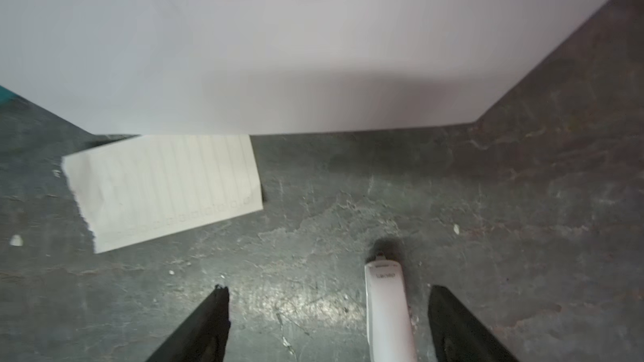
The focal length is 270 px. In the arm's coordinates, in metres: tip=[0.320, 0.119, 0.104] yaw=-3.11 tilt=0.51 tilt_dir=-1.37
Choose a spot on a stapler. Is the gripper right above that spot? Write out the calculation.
Stapler: pixel (389, 325)
Spot straight below the gripper: (339, 235)
Error right in the image ≈ 0.030 m
Error up in the image ≈ -0.040 m
Image right, in the arm's axes = (cos(yaw), sin(yaw)) = (cos(-3.11), sin(-3.11)) = (-1.000, -0.032)
Image up, in the arm's axes = (-sin(yaw), cos(yaw)) = (0.032, -1.000)
Move = error right × image right + error up × image up = 0.030 × (-1.000, -0.032) + (-0.040) × (0.032, -1.000) = (-0.031, 0.039) m
New position = tip + move = (0.320, 0.119) + (-0.031, 0.039) = (0.289, 0.158) m
Distance to move = √((-0.031)² + 0.039²) = 0.050 m
Lined up (within 0.02 m)? 0.050 ≥ 0.02, so no
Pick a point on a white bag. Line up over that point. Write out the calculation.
White bag: pixel (277, 41)
Spot straight below the gripper: (339, 235)
Error right in the image ≈ -0.018 m
Error up in the image ≈ 0.089 m
Image right, in the arm's axes = (cos(yaw), sin(yaw)) = (cos(-3.11), sin(-3.11)) = (-1.000, -0.032)
Image up, in the arm's axes = (-sin(yaw), cos(yaw)) = (0.032, -1.000)
Move = error right × image right + error up × image up = -0.018 × (-1.000, -0.032) + 0.089 × (0.032, -1.000) = (0.021, -0.088) m
New position = tip + move = (0.320, 0.119) + (0.021, -0.088) = (0.341, 0.031) m
Distance to move = √(0.021² + (-0.088)²) = 0.090 m
Lined up before moving (within 0.02 m)? 0.090 ≥ 0.02, so no
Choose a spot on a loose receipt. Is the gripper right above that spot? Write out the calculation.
Loose receipt: pixel (165, 192)
Spot straight below the gripper: (339, 235)
Error right in the image ≈ -0.127 m
Error up in the image ≈ 0.026 m
Image right, in the arm's axes = (cos(yaw), sin(yaw)) = (cos(-3.11), sin(-3.11)) = (-1.000, -0.032)
Image up, in the arm's axes = (-sin(yaw), cos(yaw)) = (0.032, -1.000)
Move = error right × image right + error up × image up = -0.127 × (-1.000, -0.032) + 0.026 × (0.032, -1.000) = (0.128, -0.022) m
New position = tip + move = (0.320, 0.119) + (0.128, -0.022) = (0.448, 0.097) m
Distance to move = √(0.128² + (-0.022)²) = 0.130 m
Lined up (within 0.02 m)? 0.130 ≥ 0.02, so no
